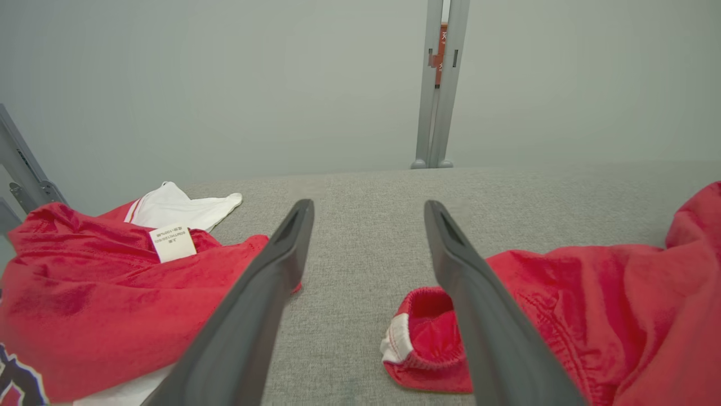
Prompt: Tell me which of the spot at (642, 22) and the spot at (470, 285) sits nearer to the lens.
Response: spot at (470, 285)

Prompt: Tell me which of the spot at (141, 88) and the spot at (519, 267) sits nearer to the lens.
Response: spot at (519, 267)

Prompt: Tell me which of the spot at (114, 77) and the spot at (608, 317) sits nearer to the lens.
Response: spot at (608, 317)

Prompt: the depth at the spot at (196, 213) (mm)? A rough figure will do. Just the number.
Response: 300

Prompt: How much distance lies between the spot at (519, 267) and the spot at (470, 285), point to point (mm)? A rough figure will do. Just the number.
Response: 159

